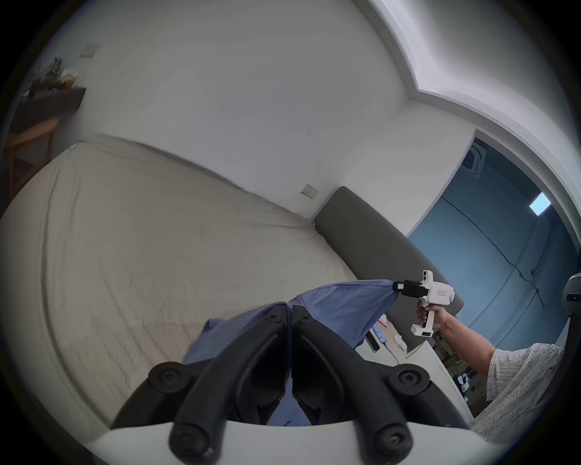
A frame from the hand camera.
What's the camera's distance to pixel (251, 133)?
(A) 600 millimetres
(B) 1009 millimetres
B
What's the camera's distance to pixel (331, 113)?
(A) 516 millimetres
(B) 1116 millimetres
B
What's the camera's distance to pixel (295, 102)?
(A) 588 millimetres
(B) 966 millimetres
B
